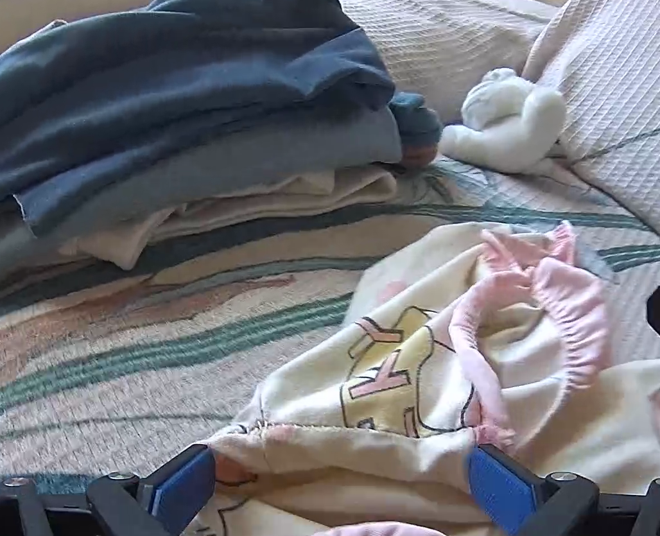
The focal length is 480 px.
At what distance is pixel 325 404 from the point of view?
0.15 m

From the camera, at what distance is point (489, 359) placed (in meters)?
0.17

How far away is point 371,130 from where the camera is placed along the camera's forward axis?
0.983 feet

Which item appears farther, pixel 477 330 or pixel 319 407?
pixel 477 330

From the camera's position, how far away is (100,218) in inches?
9.24

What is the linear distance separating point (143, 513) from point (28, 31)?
24.96 inches

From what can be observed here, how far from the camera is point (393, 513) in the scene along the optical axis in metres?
0.14

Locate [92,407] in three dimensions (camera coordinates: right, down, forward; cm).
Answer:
(-10.4, 5.8, 18.4)

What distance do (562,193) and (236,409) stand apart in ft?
1.10

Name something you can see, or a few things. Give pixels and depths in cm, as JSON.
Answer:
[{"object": "cream-and-pink garment", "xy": [483, 384], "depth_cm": 14.9}, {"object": "bed", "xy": [97, 351], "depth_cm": 20.8}]

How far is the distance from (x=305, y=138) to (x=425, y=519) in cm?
21.6

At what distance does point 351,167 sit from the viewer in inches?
12.57

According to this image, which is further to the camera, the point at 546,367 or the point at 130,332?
the point at 130,332

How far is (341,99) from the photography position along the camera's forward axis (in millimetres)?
279

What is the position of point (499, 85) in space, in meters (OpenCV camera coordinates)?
(0.148, -0.168, 0.390)

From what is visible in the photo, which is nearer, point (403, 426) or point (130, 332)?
point (403, 426)

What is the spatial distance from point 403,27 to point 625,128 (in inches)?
9.60

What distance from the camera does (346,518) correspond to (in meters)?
0.14
